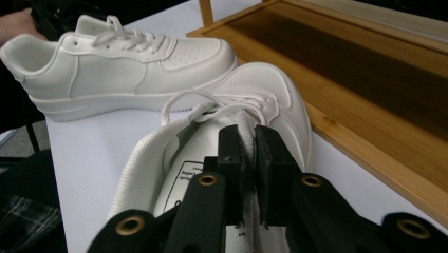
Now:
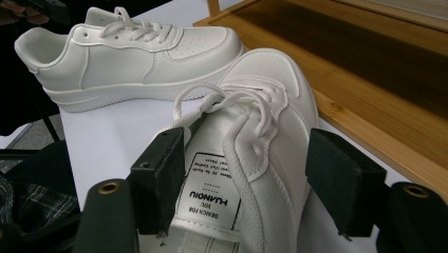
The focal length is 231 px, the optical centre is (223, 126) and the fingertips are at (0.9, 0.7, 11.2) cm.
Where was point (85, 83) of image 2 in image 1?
[73, 92]
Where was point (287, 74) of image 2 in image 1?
[279, 86]
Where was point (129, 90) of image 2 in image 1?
[120, 99]
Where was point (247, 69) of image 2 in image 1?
[240, 80]
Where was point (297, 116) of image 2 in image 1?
[288, 126]
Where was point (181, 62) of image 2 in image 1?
[173, 73]
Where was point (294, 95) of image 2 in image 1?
[285, 106]
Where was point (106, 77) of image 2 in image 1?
[96, 86]
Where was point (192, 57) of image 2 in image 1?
[185, 68]
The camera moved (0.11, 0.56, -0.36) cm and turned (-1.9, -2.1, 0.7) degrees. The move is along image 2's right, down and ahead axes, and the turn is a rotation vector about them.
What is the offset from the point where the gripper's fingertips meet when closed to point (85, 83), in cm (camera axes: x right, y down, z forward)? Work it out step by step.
In image 1: (73, 92)
Lens distortion: small
Without the rotation = (73, 92) rotated by (1.9, 2.1, -0.7) degrees = (84, 87)
Disparity in y = 87 − 83 = 4 px, too small to triangulate
Estimated depth ≈ 28.4 cm
Right of the camera ≈ -17.2 cm
Down from the camera ≈ -5.3 cm
Offset = (right, down, depth) − fingertips = (-17.2, -5.3, 28.4) − (0.9, 0.7, 11.2) = (-18.1, -6.0, 17.2) cm
Would closing now pinch that exact spot? no
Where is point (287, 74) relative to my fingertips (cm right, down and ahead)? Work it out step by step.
In image 1: (279, 86)
Lens distortion: small
Without the rotation = (279, 86) rotated by (1.9, 2.1, -0.7) degrees = (288, 77)
Disparity in y = 77 − 74 = 3 px, too small to triangulate
Estimated depth ≈ 20.1 cm
Right of the camera = (x − centre x) × depth / focal length = (287 − 223) × 20.1 / 231 = 5.6 cm
Down from the camera = (y − centre y) × depth / focal length = (74 − 126) × 20.1 / 231 = -4.5 cm
Offset = (right, down, depth) − fingertips = (5.6, -4.5, 20.1) − (0.9, 0.7, 11.2) = (4.7, -5.2, 8.9) cm
Would closing now pinch that exact spot? no
